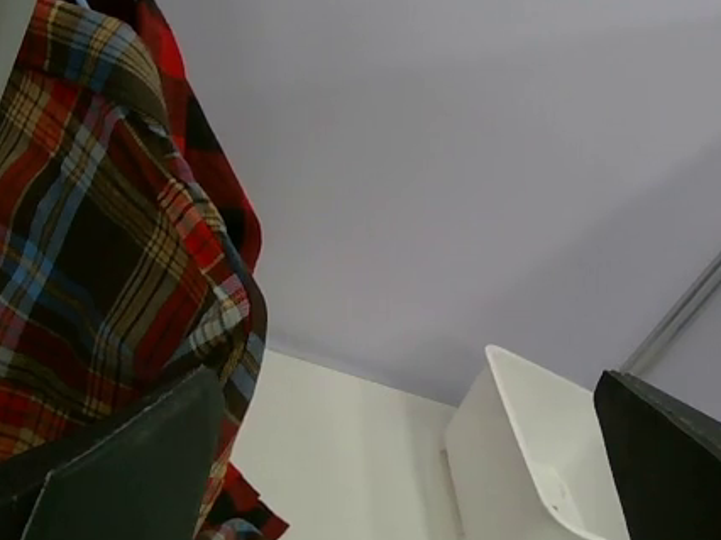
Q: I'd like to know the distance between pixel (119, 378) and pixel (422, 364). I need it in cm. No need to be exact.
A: The vector from pixel (119, 378) to pixel (422, 364) has a length of 78 cm.
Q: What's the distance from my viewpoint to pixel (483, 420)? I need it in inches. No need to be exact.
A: In this image, the depth of pixel (483, 420) is roughly 33 in.
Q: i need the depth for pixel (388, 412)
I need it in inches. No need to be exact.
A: The depth of pixel (388, 412) is 38 in.
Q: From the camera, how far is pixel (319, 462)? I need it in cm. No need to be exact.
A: In this image, the depth of pixel (319, 462) is roughly 79 cm.
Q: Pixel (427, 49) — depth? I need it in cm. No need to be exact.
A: The camera sees pixel (427, 49) at a depth of 79 cm.
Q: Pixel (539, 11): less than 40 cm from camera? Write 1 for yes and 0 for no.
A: 0
